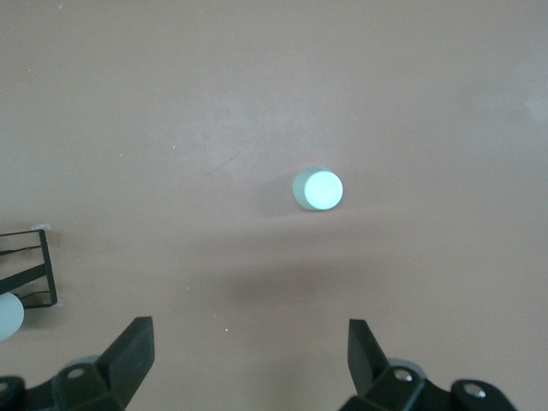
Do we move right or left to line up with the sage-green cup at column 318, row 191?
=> Right.
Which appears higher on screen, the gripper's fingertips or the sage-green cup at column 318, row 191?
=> The sage-green cup at column 318, row 191.
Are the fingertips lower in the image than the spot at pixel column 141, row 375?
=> No.
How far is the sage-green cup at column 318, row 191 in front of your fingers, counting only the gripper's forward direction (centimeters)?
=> 31.8 cm.
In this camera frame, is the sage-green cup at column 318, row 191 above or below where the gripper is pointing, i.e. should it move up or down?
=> Up.
